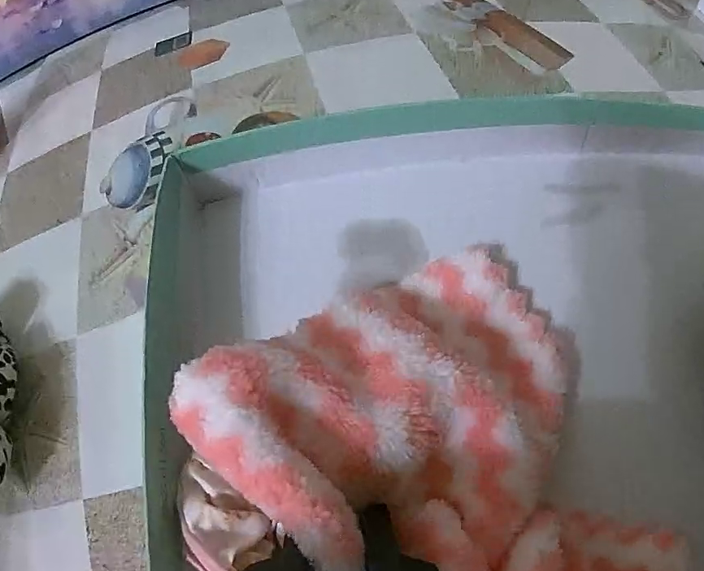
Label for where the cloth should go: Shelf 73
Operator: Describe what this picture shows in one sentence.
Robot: A fluffy pink-and-white striped cloth lies in a shallow green-rimmed box with a white interior, on a checkered surface printed with kitchen motifs such as a teapot.
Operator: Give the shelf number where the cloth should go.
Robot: The cloth should go on shelf 73.
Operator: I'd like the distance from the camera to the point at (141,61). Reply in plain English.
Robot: From where the picture was taken, the point at (141,61) is about 28.0 centimeters away.
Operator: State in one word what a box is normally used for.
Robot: Storage
